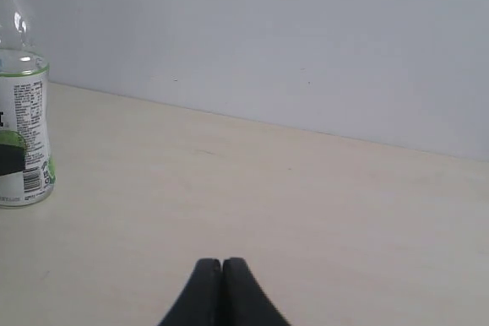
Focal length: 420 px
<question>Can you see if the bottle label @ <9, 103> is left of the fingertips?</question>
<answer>Yes.</answer>
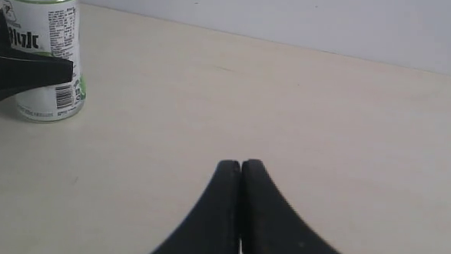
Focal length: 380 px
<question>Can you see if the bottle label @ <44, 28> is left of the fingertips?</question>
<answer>Yes.</answer>
